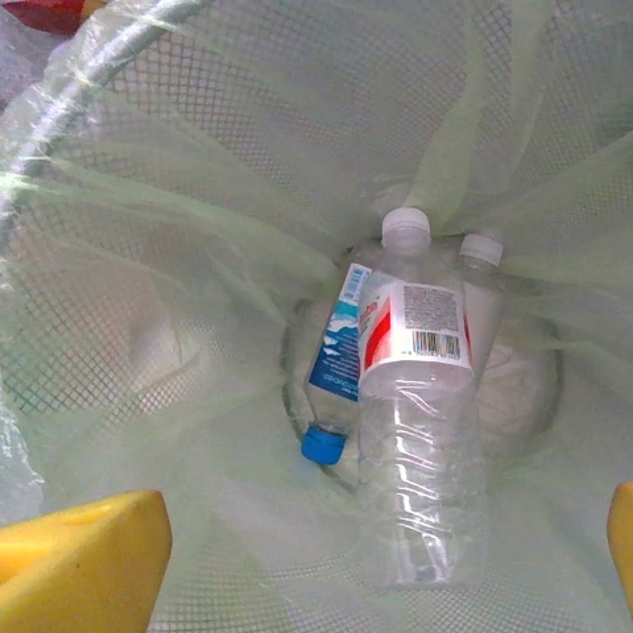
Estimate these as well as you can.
Input: Sweeping across the image from its left edge, which of the white-capped bottle seen at (x=484, y=282) or the blue-capped bottle seen at (x=336, y=376) would the gripper draw level with first?
Output: the blue-capped bottle
Input: Which vertical edge of the frame is the closest one to the red-and-white label seen at (x=414, y=327), right or left?
Output: right
Input: A person stands across from the camera looking straight at it. To that person, is the white-capped bottle seen at (x=484, y=282) on the right or left side of the blue-capped bottle seen at (x=336, y=376)?
Output: left
Input: If a hook dragged the red-and-white label seen at (x=414, y=327) horizontally until it lined up with the picture's centre, would it move left or right?
Output: left
